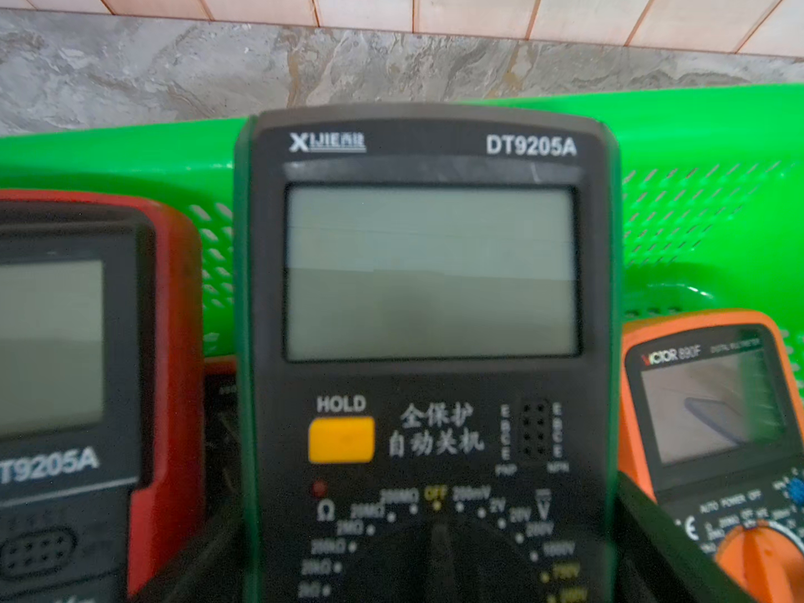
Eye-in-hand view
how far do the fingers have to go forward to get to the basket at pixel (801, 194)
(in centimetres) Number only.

6.1

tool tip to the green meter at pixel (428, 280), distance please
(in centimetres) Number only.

5.8

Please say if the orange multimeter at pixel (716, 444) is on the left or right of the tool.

right

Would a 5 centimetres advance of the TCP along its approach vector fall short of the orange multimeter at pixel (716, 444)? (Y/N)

N

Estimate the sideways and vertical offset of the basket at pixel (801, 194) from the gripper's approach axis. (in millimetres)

right 123, up 55

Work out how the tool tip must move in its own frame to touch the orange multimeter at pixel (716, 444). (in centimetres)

right 10.2, down 2.3, forward 3.3

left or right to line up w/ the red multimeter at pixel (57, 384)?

left

